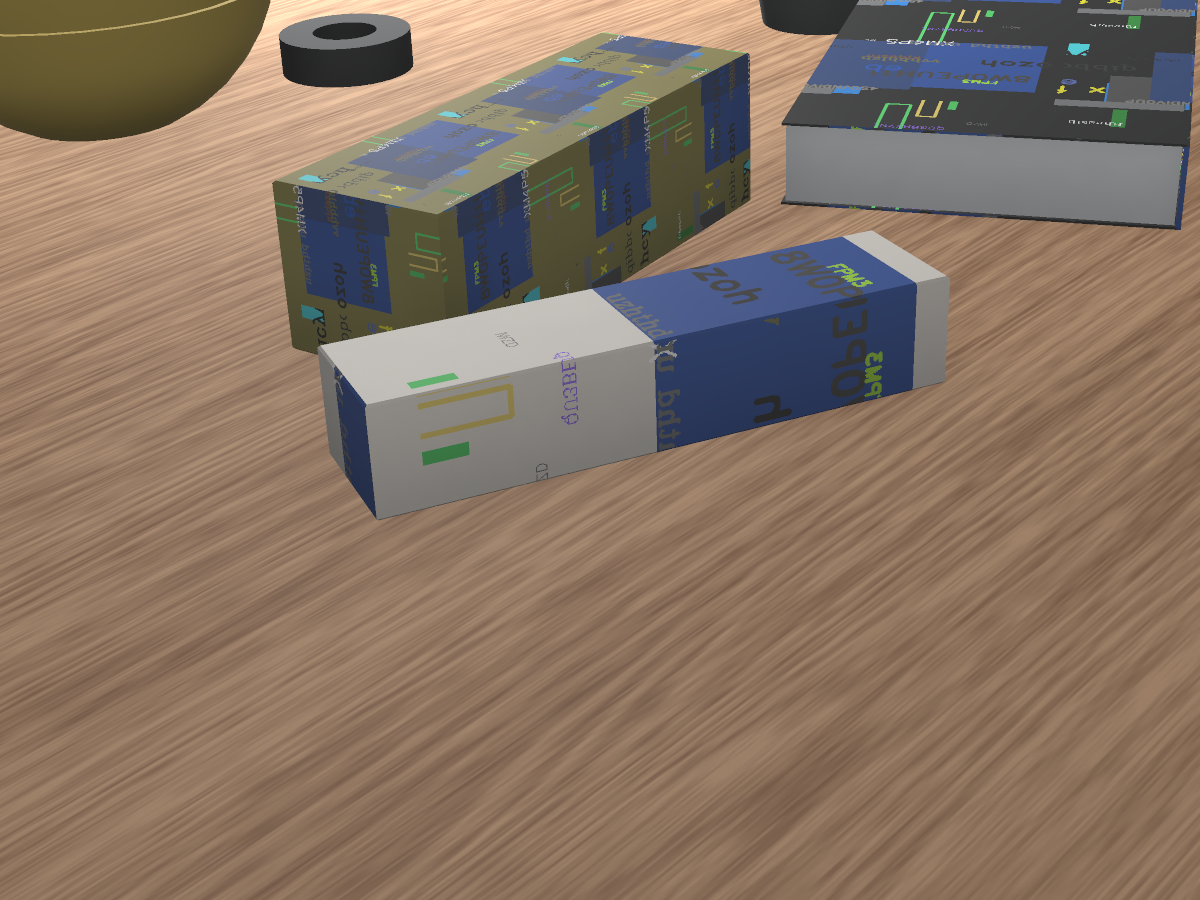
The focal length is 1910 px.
Let me know the depth of the book at column 1001, row 111.
75.7 cm

Let me know the depth of point column 303, row 370.
64.8 cm

Let me know the depth of the box at column 518, row 189.
63.4 cm

Let me know the depth of point column 264, row 51.
99.7 cm

